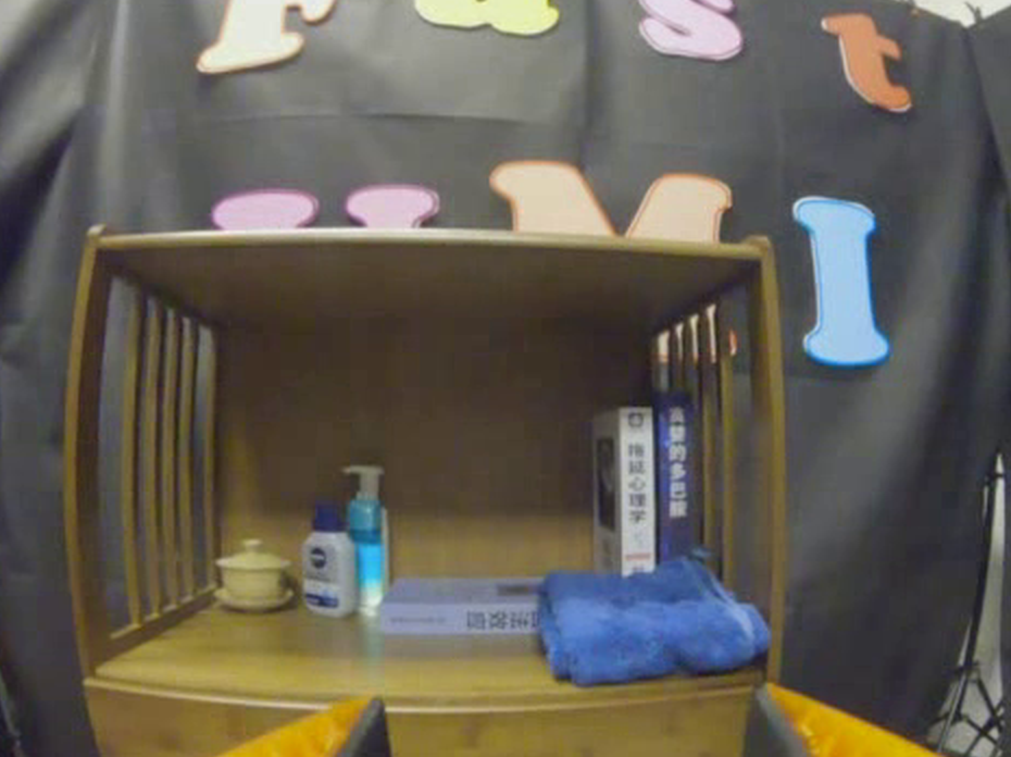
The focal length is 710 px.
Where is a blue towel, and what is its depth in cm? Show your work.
Location: (651, 625)
Opposite edges: (542, 632), (754, 610)
Size in the image = sqrt((754 - 542)**2 + (632 - 610)**2) = 213 px
True size ~ 16.8 cm
Depth = focal length * true size / size in the image = 710 * 16.8 / 213 = 56.0 cm
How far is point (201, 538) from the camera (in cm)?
72.6
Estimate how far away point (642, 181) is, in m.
0.97
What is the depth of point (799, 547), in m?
1.05
